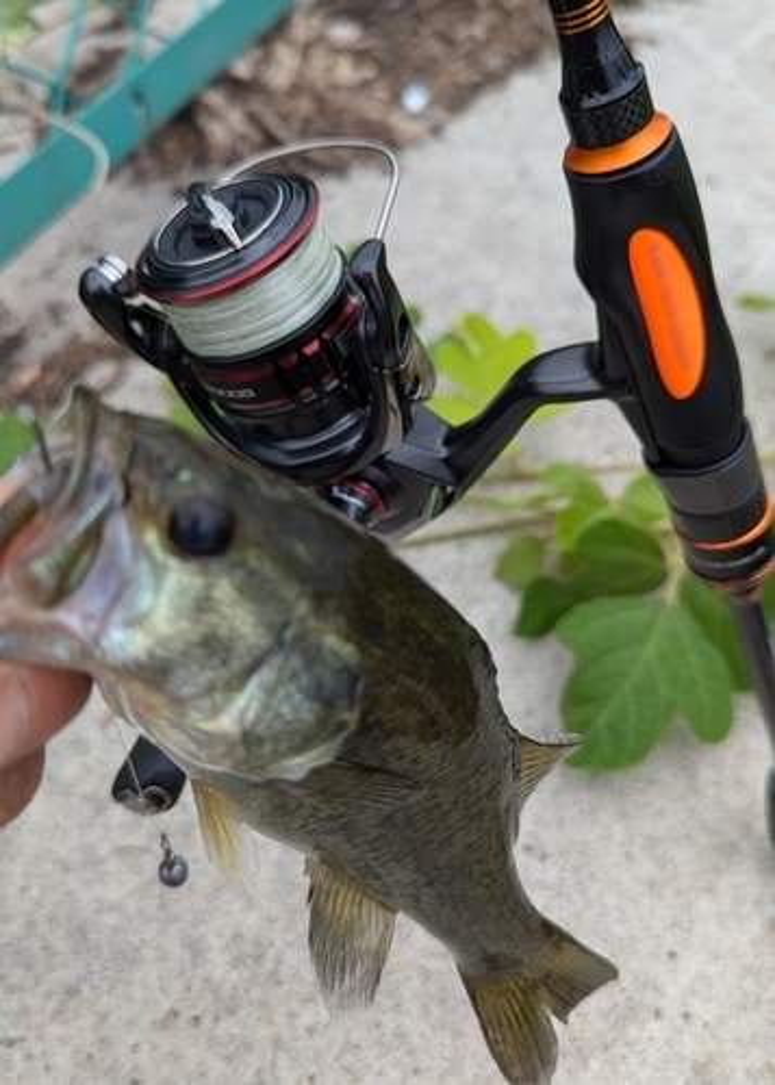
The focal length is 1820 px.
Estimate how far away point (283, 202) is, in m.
0.45
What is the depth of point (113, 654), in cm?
36.4
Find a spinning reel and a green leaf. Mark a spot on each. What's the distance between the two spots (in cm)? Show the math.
Spinning reel: at (281, 330), depth ≈ 45.6 cm
Green leaf: at (639, 680), depth ≈ 61.1 cm
Gap in the image plane ≈ 14.9 cm
Depth gap = 61.1 − 45.6 = 15.5 cm
Straight-line distance = √(gap in the image plane² + depth gap²) = √(14.9² + 15.5²) = 21.5 cm
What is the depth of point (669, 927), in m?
0.60
